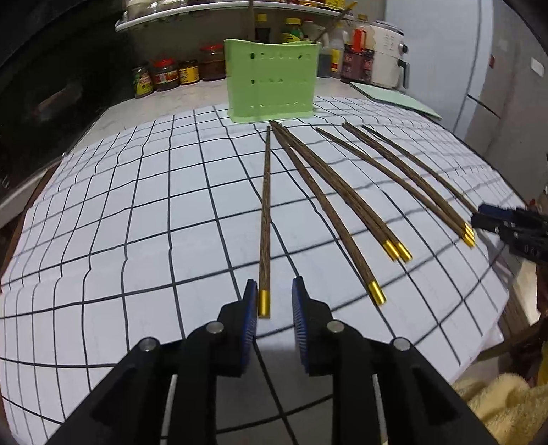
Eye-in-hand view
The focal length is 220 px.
Of the two, the surface at column 128, row 119 and the surface at column 226, row 166, which is closest to the camera?
Answer: The closer one is the surface at column 226, row 166.
Of the two, the surface at column 275, row 157 and the surface at column 195, row 84, which is closest to the camera?
Answer: The closer one is the surface at column 275, row 157.
Of the two, the surface at column 441, row 113 and the surface at column 453, row 313, which is closest to the camera?
Answer: The closer one is the surface at column 453, row 313.
What's the distance from my viewpoint to the surface at column 337, row 94 in inches?
Answer: It's roughly 19.0 inches from the lens.
I need the actual distance from the surface at column 128, row 119 to the surface at column 275, row 157, not the on-screen one. [inches]
Answer: Just about 16.4 inches.
How far apart, point to point, are the surface at column 453, row 313 and the surface at column 226, row 166 in inches?
Answer: 9.7 inches
